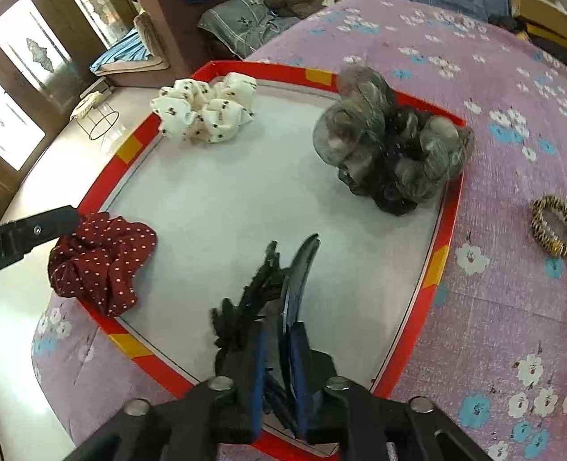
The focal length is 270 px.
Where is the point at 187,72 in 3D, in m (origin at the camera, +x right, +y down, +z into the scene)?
(-0.612, -1.051, 1.504)

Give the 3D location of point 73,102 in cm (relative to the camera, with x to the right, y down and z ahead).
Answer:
(-240.7, -159.1, 223.9)

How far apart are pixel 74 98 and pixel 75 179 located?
1.507m

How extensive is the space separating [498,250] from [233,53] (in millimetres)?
1618

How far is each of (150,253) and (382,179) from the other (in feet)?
0.532

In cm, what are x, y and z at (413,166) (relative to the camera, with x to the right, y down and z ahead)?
(7.3, -3.8, 13.9)

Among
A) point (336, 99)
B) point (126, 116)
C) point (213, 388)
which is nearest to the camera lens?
point (213, 388)

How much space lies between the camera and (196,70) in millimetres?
1527

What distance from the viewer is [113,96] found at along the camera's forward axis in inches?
85.17

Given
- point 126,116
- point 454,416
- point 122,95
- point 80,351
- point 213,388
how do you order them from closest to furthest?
point 213,388
point 454,416
point 80,351
point 126,116
point 122,95

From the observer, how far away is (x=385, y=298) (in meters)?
0.152

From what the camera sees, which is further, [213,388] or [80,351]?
[80,351]

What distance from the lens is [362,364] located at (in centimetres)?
13.7

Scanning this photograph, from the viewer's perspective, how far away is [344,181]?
16.3 centimetres

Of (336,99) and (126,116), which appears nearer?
(336,99)

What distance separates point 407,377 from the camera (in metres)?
0.131

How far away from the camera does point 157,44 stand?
4.364ft

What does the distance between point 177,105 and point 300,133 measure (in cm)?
10.5

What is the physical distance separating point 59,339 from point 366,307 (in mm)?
258

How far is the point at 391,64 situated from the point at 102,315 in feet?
1.260

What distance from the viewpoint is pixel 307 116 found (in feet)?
0.740

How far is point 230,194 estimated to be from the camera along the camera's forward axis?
0.650ft
